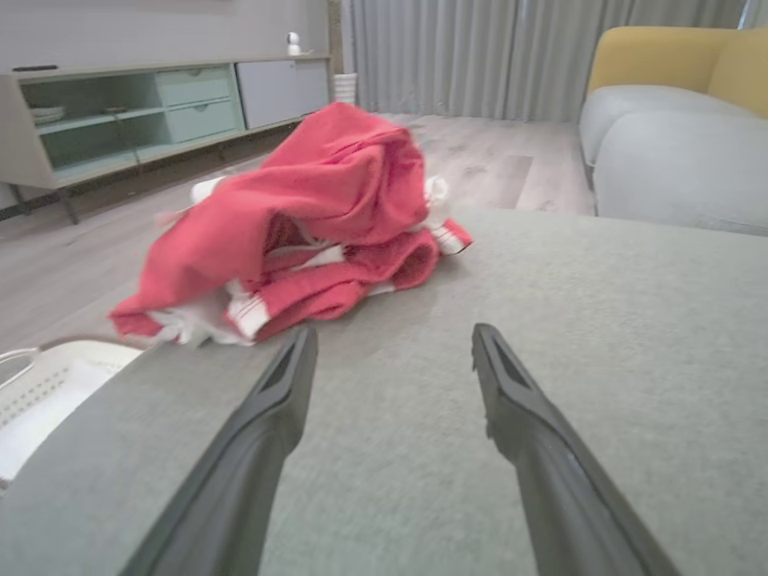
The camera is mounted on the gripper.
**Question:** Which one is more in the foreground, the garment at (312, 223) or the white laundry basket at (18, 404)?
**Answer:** garment

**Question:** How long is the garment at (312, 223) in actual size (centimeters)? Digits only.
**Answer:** 22

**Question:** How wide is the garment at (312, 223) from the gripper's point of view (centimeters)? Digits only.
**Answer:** 10

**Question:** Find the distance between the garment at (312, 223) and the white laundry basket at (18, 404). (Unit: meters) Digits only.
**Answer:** 0.62

